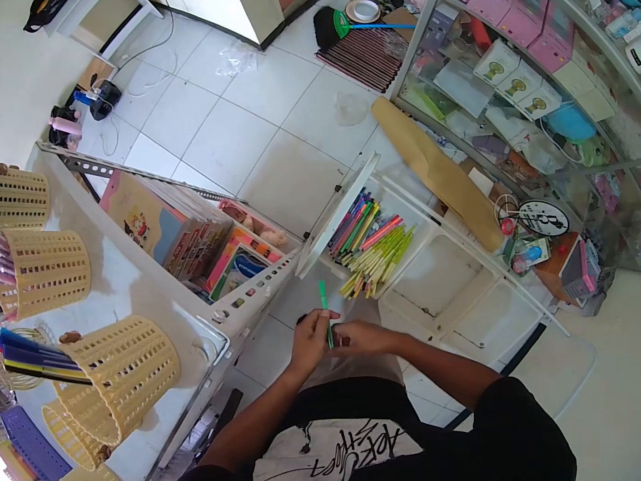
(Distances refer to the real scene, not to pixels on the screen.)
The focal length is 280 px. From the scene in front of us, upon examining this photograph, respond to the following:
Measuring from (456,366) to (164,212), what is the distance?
58.7cm

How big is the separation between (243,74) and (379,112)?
72.4 centimetres

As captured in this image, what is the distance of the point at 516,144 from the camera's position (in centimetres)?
80.5

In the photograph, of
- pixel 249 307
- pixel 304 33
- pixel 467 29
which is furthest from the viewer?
pixel 304 33

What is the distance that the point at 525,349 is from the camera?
121.2 centimetres

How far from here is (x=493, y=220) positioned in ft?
3.734

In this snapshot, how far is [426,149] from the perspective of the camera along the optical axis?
3.667 feet

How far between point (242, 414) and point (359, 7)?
1.690 metres

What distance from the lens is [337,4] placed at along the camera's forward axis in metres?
1.146

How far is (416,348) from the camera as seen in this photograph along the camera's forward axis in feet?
1.567

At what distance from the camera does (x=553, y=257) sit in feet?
3.354

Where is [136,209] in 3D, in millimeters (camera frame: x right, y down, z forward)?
(-341, -53, 435)

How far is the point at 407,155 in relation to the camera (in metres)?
1.174

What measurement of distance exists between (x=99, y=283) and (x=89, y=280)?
0.016 meters

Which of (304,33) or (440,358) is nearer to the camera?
(440,358)

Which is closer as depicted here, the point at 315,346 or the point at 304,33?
the point at 315,346

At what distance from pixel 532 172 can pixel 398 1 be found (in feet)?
3.855

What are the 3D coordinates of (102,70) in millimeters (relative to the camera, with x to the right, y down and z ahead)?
(-1473, -1118, 1184)

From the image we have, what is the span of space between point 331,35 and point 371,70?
309 mm

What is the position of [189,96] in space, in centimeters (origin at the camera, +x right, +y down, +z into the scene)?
(-71.8, -77.8, 125.7)

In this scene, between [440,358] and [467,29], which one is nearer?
[440,358]

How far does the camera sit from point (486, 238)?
1156 millimetres

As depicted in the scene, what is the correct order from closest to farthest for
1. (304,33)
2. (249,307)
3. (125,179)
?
(249,307) → (125,179) → (304,33)
